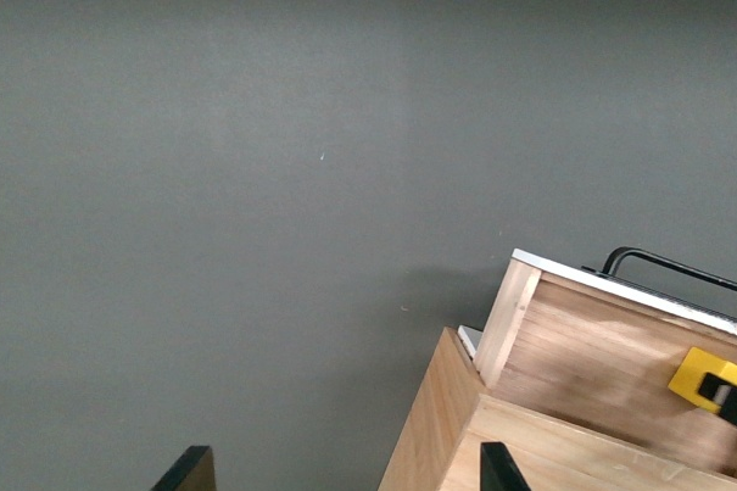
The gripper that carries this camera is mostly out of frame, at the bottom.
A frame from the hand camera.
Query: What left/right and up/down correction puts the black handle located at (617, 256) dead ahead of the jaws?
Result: Slide 222 mm to the right and 76 mm up.
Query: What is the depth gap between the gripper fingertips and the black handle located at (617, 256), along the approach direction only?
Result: Still 262 mm.
